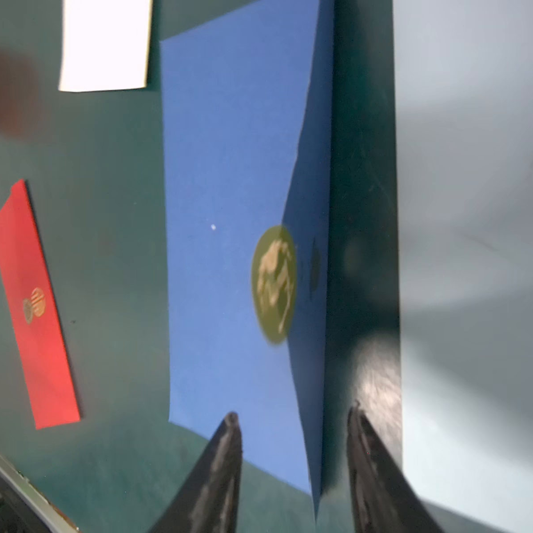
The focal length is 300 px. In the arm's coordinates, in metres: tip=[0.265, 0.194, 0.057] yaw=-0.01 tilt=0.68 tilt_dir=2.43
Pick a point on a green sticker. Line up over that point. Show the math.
Green sticker: at (275, 258)
Spot straight below the gripper: (340, 379)
Gap right in the image ≈ -0.001 m
Gap up in the image ≈ 0.052 m
Image right, in the arm's axes = (cos(yaw), sin(yaw)) = (cos(-0.01), sin(-0.01)) = (1.000, -0.010)
Image up, in the arm's axes = (-sin(yaw), cos(yaw)) = (0.010, 1.000)
Move = gap right * image right + gap up * image up = -0.001 * (1.000, -0.010) + 0.052 * (0.010, 1.000) = (0.000, 0.052) m
New position = tip + move = (0.265, 0.194) + (0.000, 0.052) = (0.265, 0.246) m
Length of the move = sqrt(0.000^2 + 0.052^2) = 0.052 m
Lined up before moving (within 0.02 m)? 0.052 >= 0.02, so no
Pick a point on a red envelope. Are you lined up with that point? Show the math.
Red envelope: at (23, 269)
Spot straight below the gripper: (340, 379)
Gap right in the image ≈ -0.344 m
Gap up in the image ≈ 0.032 m
Image right, in the arm's axes = (cos(yaw), sin(yaw)) = (cos(-0.01), sin(-0.01)) = (1.000, -0.010)
Image up, in the arm's axes = (-sin(yaw), cos(yaw)) = (0.010, 1.000)
Move = gap right * image right + gap up * image up = -0.344 * (1.000, -0.010) + 0.032 * (0.010, 1.000) = (-0.344, 0.035) m
New position = tip + move = (0.265, 0.194) + (-0.344, 0.035) = (-0.079, 0.229) m
Length of the move = sqrt((-0.344)^2 + 0.035^2) = 0.346 m
Lined up (within 0.02 m)? 0.346 >= 0.02, so no
